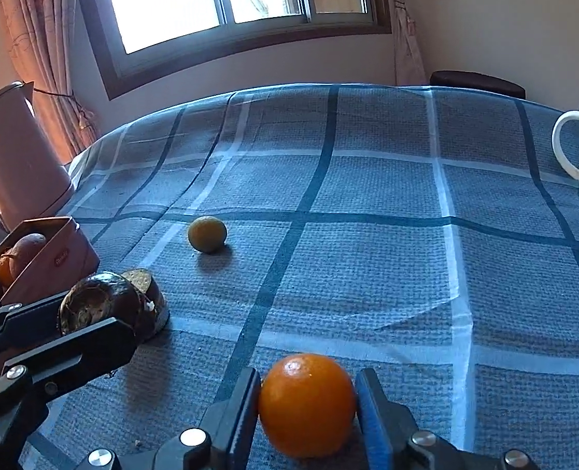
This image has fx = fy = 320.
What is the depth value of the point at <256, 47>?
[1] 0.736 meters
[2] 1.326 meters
2

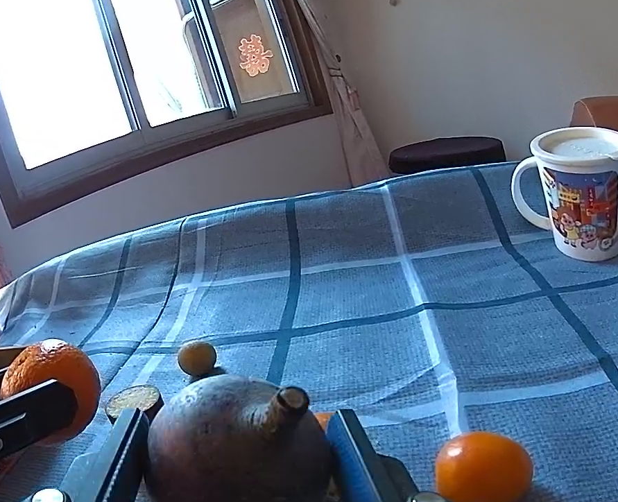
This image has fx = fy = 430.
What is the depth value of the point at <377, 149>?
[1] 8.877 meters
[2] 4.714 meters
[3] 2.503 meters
3

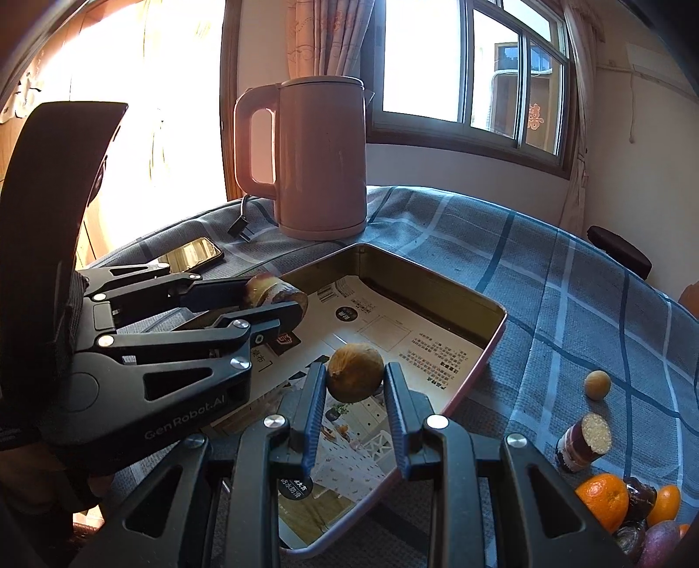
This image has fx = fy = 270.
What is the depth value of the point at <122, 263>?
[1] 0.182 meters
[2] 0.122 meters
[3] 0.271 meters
3

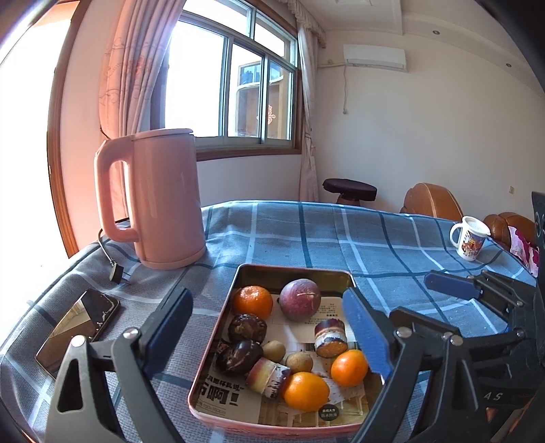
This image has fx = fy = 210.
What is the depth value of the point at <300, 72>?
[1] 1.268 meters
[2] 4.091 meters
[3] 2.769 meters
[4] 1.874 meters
4

